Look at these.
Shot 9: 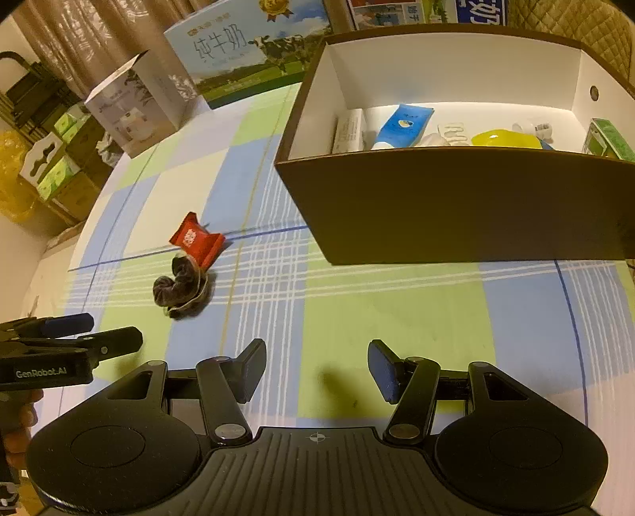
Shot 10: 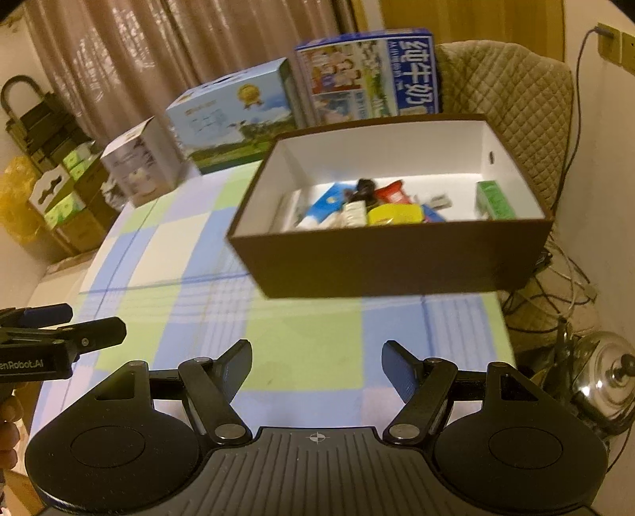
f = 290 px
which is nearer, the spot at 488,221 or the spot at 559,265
The spot at 488,221 is nearer.

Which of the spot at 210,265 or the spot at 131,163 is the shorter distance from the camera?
The spot at 210,265 is the nearer one.

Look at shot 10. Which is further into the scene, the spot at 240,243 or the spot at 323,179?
Farther: the spot at 323,179

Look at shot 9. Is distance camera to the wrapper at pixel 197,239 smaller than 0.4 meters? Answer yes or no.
Yes.

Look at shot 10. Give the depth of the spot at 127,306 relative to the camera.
Depth: 0.464 meters.

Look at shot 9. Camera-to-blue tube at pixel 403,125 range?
Estimated at 0.302 meters.

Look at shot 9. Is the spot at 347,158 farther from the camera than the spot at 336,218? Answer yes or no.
No.

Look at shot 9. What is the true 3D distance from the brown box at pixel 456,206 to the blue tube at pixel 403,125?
approx 0.192 meters

